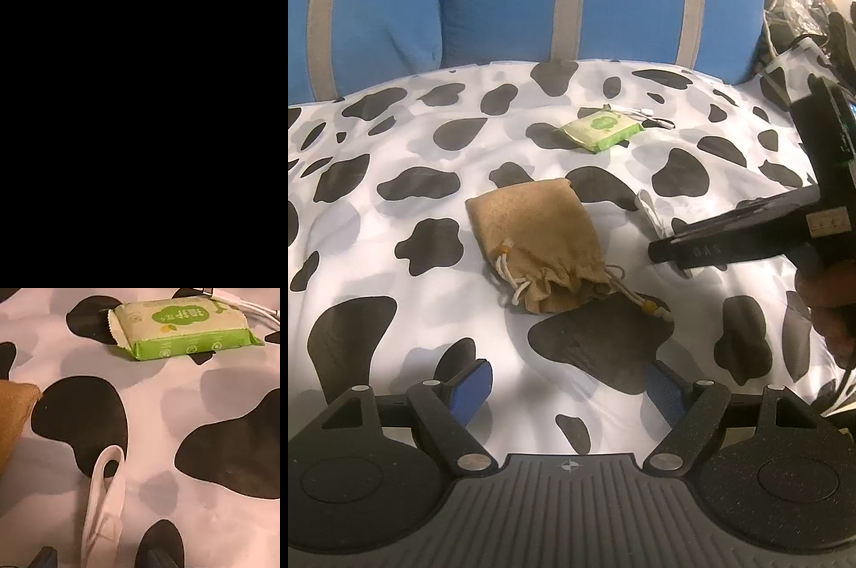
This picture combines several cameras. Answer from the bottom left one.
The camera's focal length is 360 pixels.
The Euclidean distance from the elastic strap at (102, 515) to the cover at (255, 520) measures 7.7 cm.
Relative to the elastic strap at (102, 515), point (263, 362) is further back by 7.3 cm.
The estimated depth of the cover at (255, 520) from the camera is 17.3 cm.
